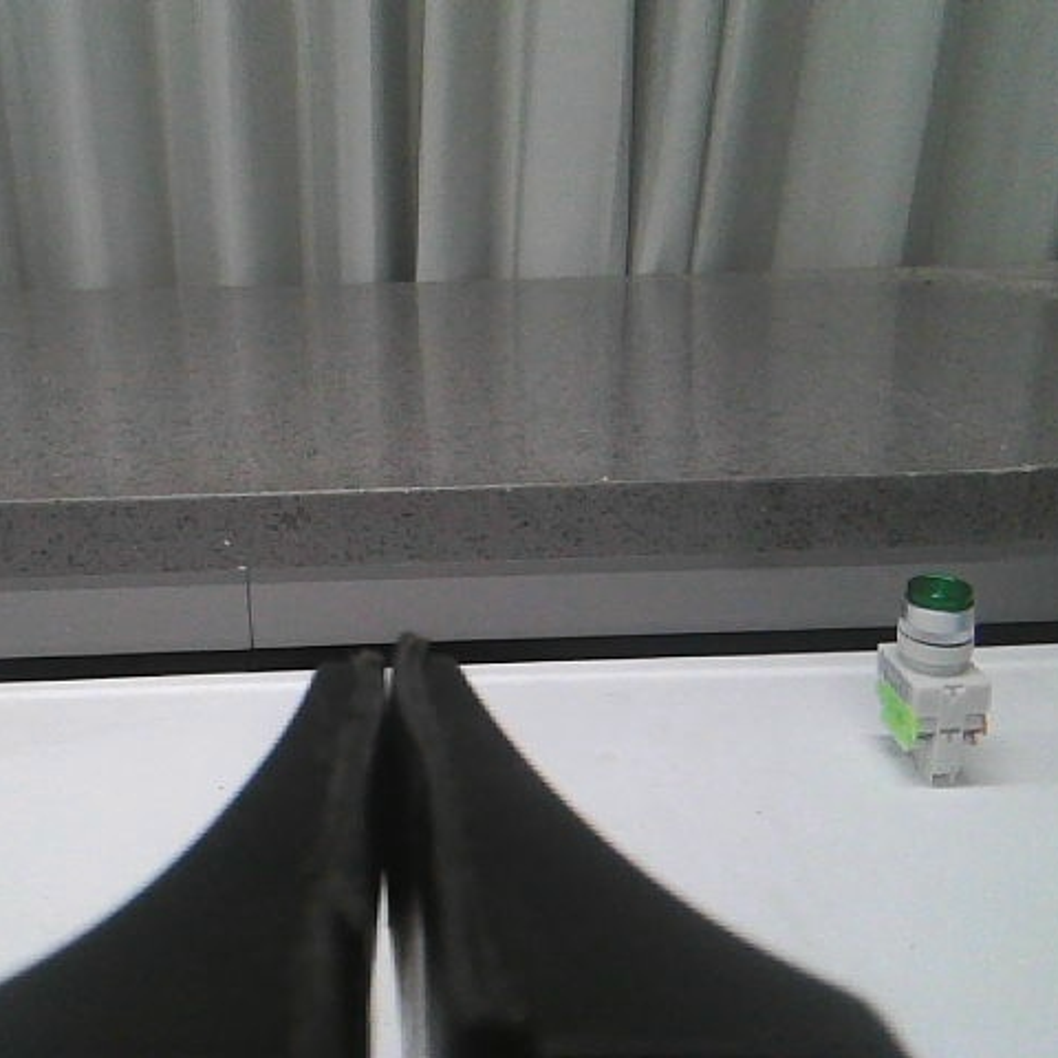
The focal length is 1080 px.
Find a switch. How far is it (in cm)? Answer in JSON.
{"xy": [935, 702], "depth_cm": 42.5}
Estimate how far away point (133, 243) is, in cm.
112.0
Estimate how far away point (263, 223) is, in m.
1.109
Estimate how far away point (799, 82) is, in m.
1.099
